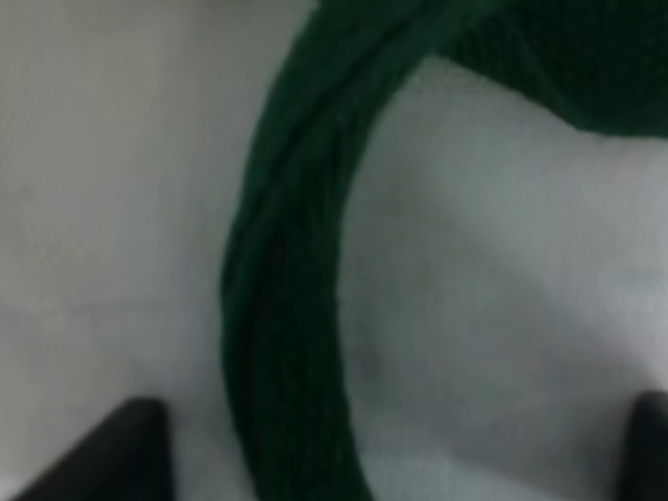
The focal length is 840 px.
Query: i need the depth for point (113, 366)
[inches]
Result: About 5.2 inches
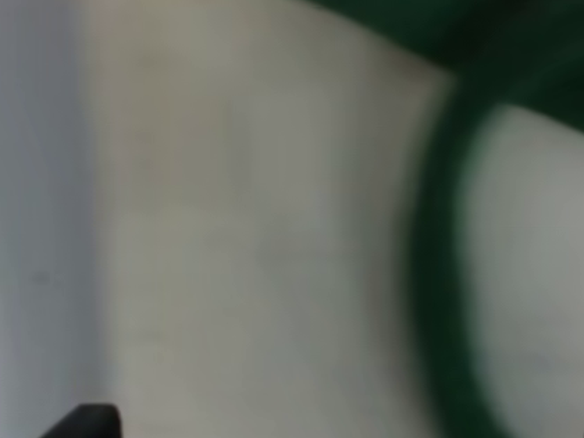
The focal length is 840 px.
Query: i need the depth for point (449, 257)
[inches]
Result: About 9.8 inches
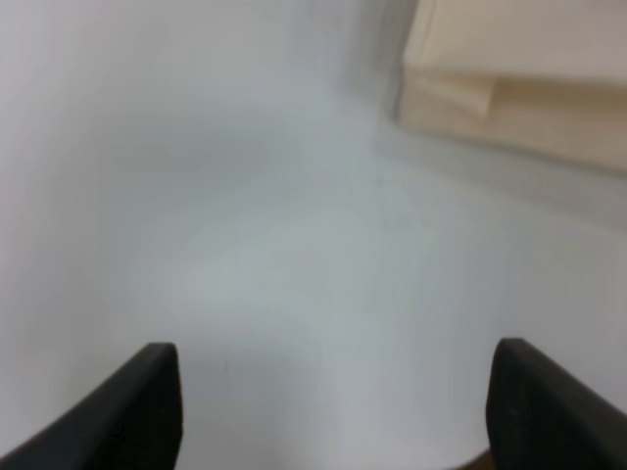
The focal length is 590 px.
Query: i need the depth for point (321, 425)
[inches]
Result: About 11.5 inches
